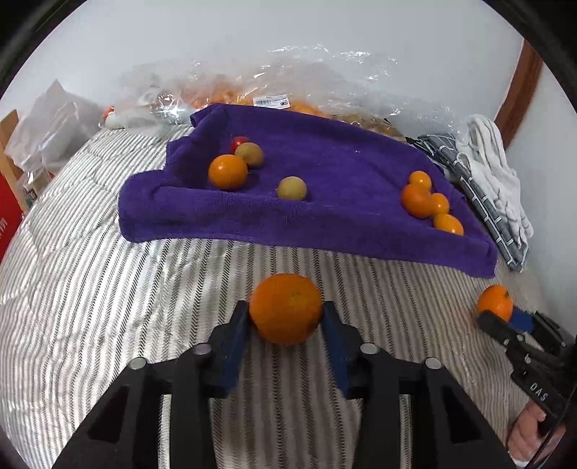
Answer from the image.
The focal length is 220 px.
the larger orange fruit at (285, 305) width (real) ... 4 centimetres
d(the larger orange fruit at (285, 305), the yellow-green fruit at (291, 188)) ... 10 centimetres
